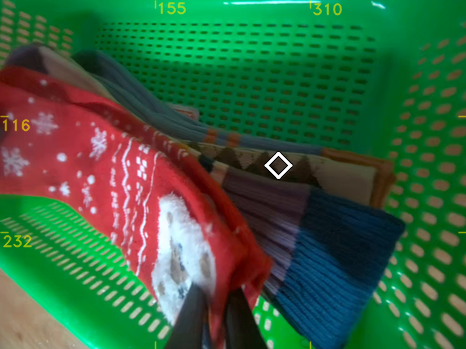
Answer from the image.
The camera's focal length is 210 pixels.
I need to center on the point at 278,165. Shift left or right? right
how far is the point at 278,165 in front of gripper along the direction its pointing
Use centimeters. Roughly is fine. about 6 centimeters
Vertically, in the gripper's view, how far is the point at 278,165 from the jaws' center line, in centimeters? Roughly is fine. up 3 centimeters
